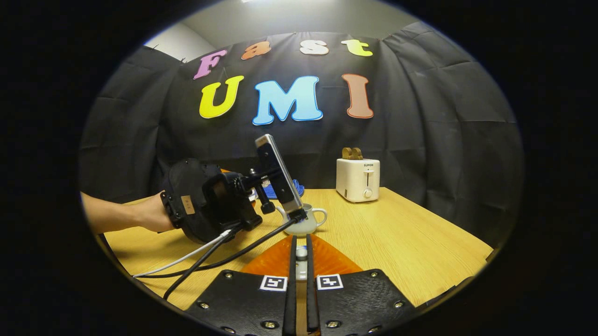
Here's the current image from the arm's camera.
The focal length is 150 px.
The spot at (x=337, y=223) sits 35 centimeters from the camera.
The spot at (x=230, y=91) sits 68 centimeters from the camera.
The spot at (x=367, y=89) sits 65 centimeters from the camera.
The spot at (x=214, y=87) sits 68 centimeters from the camera.
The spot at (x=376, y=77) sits 63 centimeters from the camera.
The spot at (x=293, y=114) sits 69 centimeters from the camera.
